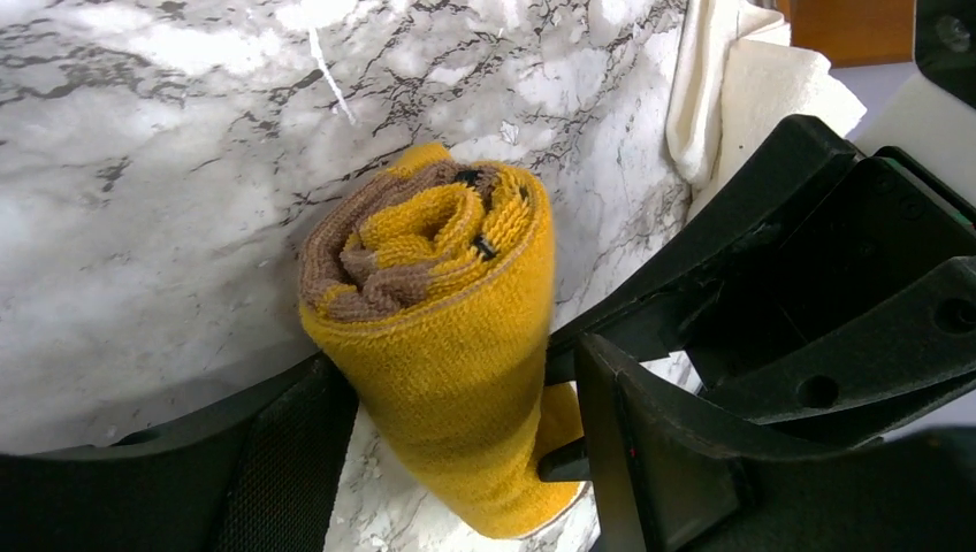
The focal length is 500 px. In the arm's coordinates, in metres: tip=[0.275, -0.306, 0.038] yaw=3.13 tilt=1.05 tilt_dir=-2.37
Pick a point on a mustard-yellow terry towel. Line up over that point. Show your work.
Mustard-yellow terry towel: pixel (428, 255)
Where the gripper would land: (468, 344)
Gap right in the picture ≈ -0.031 m
Gap up in the picture ≈ 0.033 m
Picture right, in the arm's axes = (cos(yaw), sin(yaw)) = (cos(3.13), sin(3.13)) = (-1.000, 0.012)
Picture up, in the arm's axes = (-sin(yaw), cos(yaw)) = (-0.012, -1.000)
Move = gap right × picture right + gap up × picture up = -0.031 × (-1.000, 0.012) + 0.033 × (-0.012, -1.000) = (0.031, -0.033) m
New position = tip + move = (0.275, -0.306) + (0.031, -0.033) = (0.306, -0.339) m
Length of the move = √(0.031² + (-0.033)²) = 0.045 m
Already lined up (within 0.02 m)? 0.045 ≥ 0.02, so no
